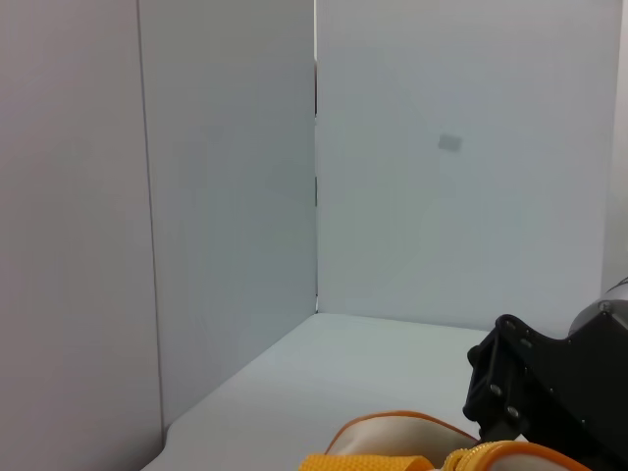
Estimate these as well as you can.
closest to lens, the spot at (389,337) or the spot at (233,45) = the spot at (233,45)
lens-to-spot at (131,305) distance = 52 cm
camera-to-spot at (462,96) distance = 80 cm
